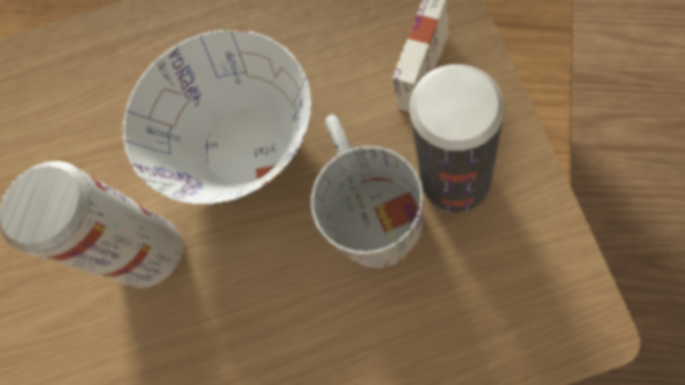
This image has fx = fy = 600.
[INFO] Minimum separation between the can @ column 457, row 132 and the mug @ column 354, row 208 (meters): 0.005
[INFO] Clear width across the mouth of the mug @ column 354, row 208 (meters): 0.070
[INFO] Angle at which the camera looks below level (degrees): 70
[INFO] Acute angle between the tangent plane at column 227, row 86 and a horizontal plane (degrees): 60
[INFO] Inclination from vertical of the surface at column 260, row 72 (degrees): 29
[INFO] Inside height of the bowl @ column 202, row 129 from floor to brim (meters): 0.063
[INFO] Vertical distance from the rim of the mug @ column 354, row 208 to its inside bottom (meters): 0.060
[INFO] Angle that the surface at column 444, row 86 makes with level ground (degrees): 0
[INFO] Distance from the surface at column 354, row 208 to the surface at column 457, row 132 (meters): 0.149
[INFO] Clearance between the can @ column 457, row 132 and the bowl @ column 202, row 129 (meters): 0.077
